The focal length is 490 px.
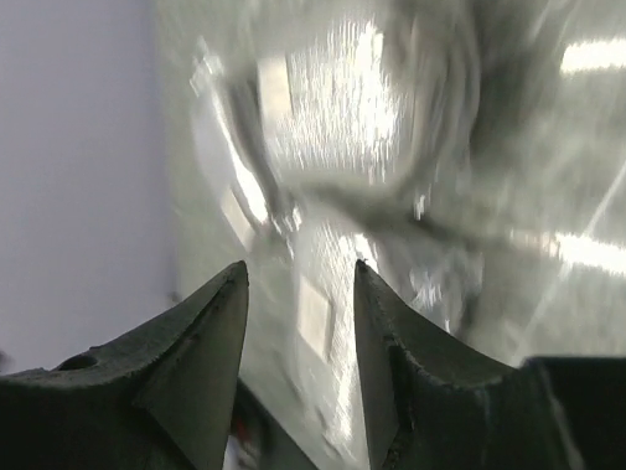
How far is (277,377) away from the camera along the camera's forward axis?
515mm

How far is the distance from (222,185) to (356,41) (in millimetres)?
200

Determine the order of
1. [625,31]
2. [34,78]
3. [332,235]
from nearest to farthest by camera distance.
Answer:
1. [625,31]
2. [332,235]
3. [34,78]

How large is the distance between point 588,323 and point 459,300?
0.07m

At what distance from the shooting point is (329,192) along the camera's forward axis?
274mm

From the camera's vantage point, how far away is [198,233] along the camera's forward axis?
678 millimetres

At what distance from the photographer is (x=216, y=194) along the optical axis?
402 millimetres

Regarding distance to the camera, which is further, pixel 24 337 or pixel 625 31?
pixel 24 337

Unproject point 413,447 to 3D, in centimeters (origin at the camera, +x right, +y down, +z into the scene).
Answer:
(1.3, 2.7, 6.2)

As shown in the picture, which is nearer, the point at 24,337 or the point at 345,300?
the point at 345,300

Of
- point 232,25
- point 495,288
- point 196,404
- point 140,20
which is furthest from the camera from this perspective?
point 140,20

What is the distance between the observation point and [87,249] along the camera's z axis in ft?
2.56

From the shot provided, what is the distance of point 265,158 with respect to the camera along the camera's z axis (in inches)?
13.83

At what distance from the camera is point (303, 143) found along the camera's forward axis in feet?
0.89

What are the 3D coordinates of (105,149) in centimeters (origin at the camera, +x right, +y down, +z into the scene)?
(-32.5, -13.5, 75.9)

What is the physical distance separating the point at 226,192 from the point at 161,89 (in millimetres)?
424

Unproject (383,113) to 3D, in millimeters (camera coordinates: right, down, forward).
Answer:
(30, -52, 208)

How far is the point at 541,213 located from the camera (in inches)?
8.35

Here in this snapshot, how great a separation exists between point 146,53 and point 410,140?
678 mm

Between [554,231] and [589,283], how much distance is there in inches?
0.99

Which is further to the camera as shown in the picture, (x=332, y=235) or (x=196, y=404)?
(x=332, y=235)

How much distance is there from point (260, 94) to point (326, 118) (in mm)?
78

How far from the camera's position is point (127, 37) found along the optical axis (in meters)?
0.74
